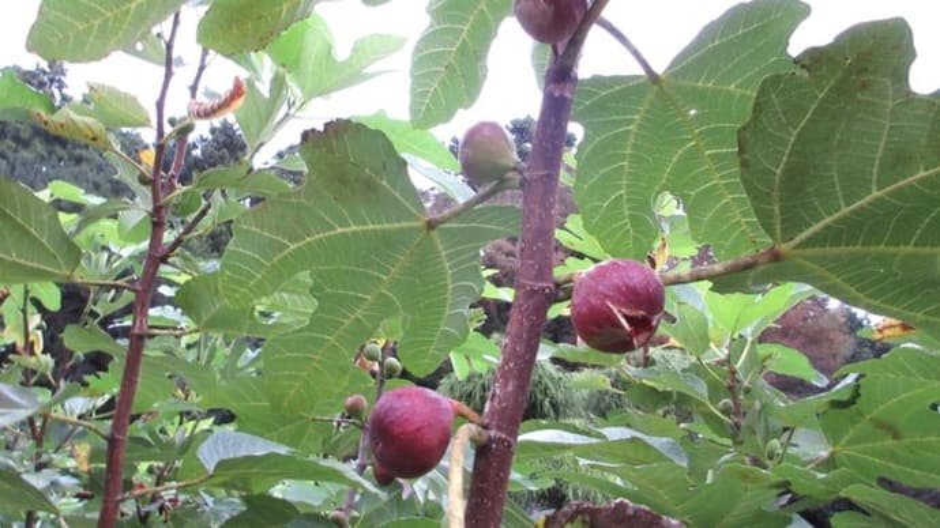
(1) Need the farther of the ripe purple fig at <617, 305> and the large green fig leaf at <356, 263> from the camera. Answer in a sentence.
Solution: My answer is the large green fig leaf.
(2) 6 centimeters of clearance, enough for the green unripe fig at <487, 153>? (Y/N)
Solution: Y
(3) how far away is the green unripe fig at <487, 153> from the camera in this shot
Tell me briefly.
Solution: Roughly 72.2 centimeters from the viewpoint.
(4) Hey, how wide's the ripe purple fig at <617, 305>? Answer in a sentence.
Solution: That'd be about 4.6 centimeters.
